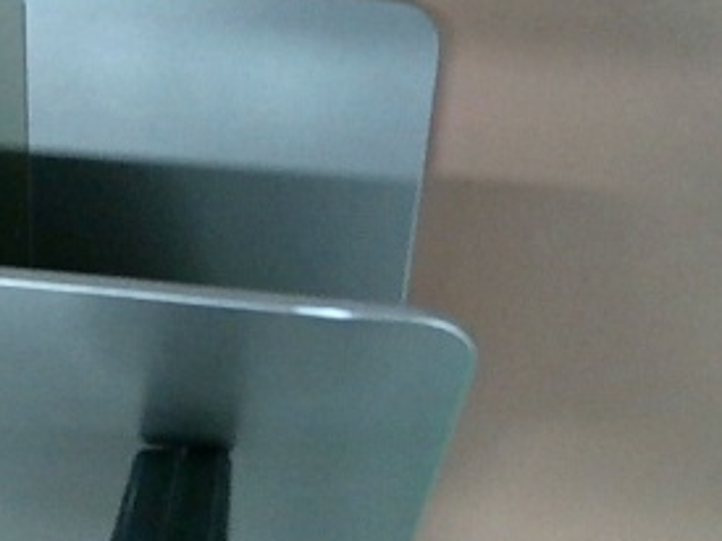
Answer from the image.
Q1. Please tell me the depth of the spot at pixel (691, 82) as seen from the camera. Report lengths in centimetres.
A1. The spot at pixel (691, 82) sits about 21.7 cm away.

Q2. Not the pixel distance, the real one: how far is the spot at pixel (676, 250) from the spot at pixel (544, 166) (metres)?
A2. Best guess: 0.037 m.

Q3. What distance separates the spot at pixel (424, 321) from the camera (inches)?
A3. Maybe 5.7 in.

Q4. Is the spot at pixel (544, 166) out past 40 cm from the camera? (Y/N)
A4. N

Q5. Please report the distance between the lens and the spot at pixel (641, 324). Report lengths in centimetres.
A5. I'd estimate 24.4 cm.

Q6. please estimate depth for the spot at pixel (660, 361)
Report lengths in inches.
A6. That's 9.8 in.

